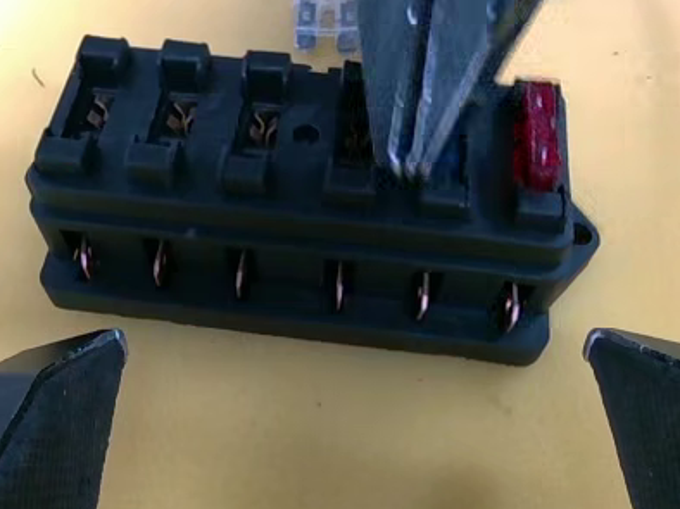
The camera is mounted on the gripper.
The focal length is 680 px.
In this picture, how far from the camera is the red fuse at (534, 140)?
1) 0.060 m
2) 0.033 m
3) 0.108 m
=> 3) 0.108 m
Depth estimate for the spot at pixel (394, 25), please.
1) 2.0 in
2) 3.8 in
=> 2) 3.8 in
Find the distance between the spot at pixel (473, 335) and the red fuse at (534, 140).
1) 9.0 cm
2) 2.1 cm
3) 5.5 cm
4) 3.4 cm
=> 4) 3.4 cm
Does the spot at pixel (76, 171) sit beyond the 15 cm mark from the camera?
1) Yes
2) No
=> 2) No
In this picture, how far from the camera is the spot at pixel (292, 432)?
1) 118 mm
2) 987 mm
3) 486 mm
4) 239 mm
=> 1) 118 mm
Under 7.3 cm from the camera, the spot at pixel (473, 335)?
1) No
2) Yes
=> 1) No
